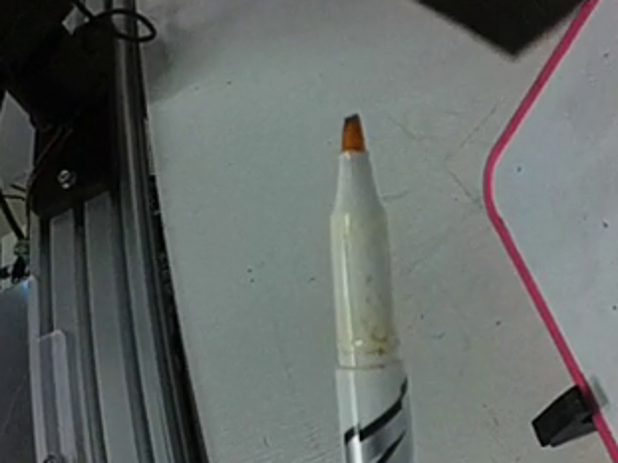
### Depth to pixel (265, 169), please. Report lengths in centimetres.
43.3 centimetres

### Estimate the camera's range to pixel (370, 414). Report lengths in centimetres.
9.3 centimetres

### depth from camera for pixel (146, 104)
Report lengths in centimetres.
51.0 centimetres

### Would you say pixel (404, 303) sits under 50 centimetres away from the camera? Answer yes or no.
yes

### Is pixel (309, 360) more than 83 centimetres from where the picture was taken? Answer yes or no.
no

